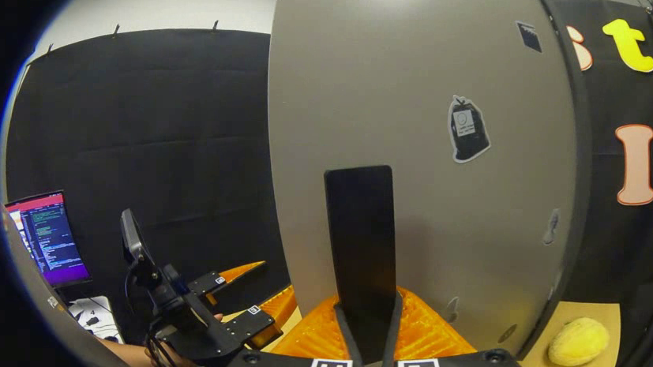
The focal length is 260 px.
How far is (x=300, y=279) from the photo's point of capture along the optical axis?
5.20 inches

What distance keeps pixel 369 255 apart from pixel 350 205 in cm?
3.0

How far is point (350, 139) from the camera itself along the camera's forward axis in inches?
5.08

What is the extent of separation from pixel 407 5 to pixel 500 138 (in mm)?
124

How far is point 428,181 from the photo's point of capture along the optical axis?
0.14 meters

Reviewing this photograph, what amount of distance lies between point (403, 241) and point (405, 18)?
16.2 cm

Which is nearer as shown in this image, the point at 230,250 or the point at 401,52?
the point at 401,52

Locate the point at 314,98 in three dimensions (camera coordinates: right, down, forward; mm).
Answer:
(-7, -49, 123)

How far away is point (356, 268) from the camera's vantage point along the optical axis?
0.12m

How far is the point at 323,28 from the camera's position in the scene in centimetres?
11.8

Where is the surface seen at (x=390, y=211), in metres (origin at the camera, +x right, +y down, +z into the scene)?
(0.030, 0.015, 0.114)

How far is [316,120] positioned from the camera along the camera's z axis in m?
0.12

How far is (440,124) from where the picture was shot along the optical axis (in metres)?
0.14

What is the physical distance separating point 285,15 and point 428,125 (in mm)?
114

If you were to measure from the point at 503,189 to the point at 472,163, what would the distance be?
3.7cm

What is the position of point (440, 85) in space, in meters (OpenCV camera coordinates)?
(0.068, -0.070, 0.133)

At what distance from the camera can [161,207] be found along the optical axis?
0.70 m

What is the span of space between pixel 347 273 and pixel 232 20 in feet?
6.79

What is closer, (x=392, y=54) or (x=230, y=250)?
(x=392, y=54)

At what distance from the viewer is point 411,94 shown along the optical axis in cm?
13.2
